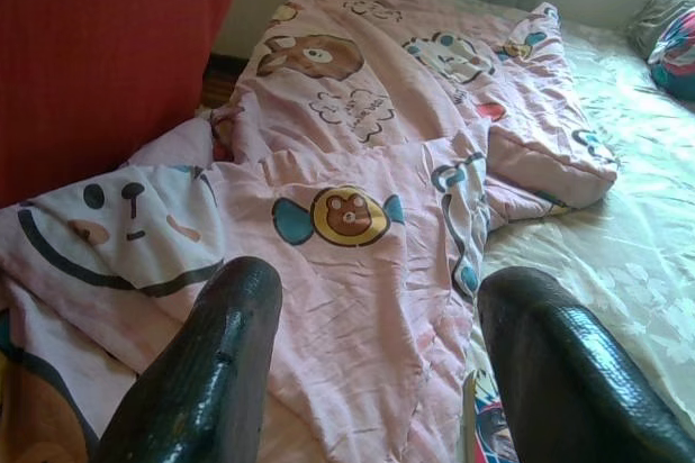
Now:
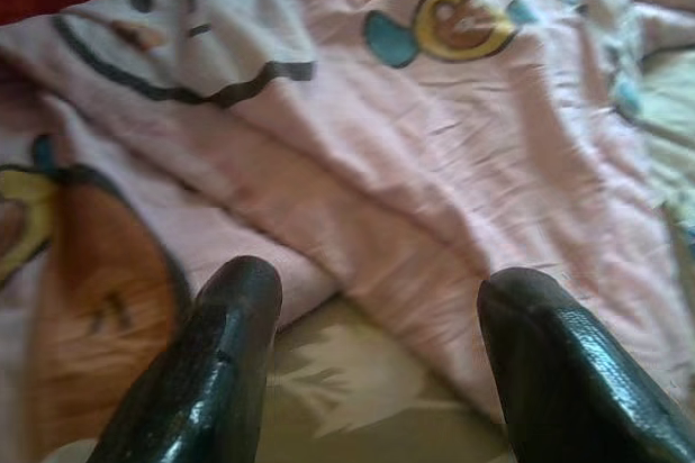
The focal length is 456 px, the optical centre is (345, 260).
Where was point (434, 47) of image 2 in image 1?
[325, 231]
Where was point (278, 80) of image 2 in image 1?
[190, 285]
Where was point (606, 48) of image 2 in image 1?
[455, 241]
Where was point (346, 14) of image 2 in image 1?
[261, 198]
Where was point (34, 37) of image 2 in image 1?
[4, 232]
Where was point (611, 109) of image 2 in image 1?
[450, 291]
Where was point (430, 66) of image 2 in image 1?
[320, 246]
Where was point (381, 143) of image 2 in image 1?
hidden
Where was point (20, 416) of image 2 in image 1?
out of view
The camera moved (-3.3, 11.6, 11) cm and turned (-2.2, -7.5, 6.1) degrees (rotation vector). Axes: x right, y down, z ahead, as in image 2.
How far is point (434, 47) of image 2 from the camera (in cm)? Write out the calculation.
Match in image 1: (325, 231)
Lens distortion: small
Corrected for the turn = (325, 231) rotated by (2.2, 7.5, -6.1) degrees = (381, 212)
Shift in y = 212 - 47 = 165 px
Pixels from centre = 212 - 260 = -48 px
Depth = (focal length * move down - pixels from centre * move ahead) / shift = (456 * 11.6 - (-48) * 11) / 165 = (5289.6 - (-528)) / 165 = 5817.6 / 165 = 35.3 cm
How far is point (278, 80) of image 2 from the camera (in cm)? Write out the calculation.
Match in image 1: (190, 285)
Lens distortion: small
Corrected for the turn = (190, 285) rotated by (2.2, 7.5, -6.1) degrees = (257, 280)
Shift in y = 280 - 80 = 200 px
Pixels from centre = 280 - 260 = 20 px
Depth = (focal length * move down - pixels from centre * move ahead) / shift = (456 * 11.6 - 20 * 11) / 200 = (5289.6 - 220) / 200 = 5069.6 / 200 = 25.3 cm
